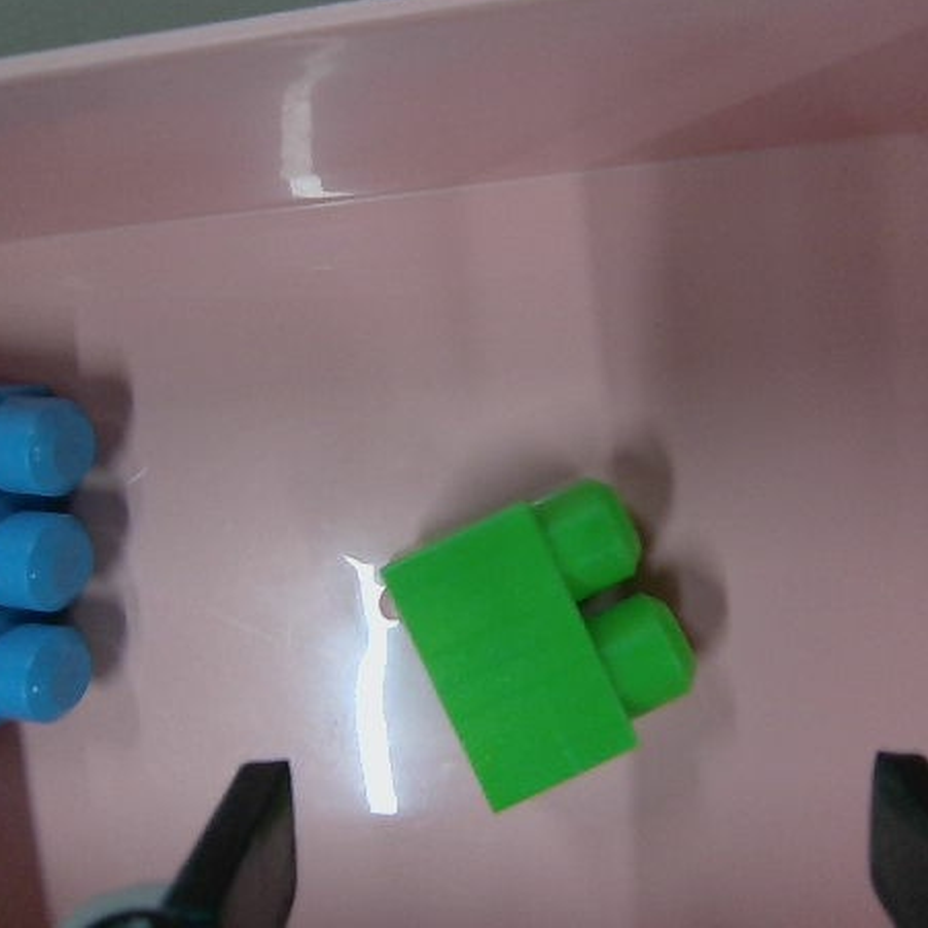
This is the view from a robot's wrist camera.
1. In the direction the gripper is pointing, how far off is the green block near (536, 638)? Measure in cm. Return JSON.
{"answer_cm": 6.6}
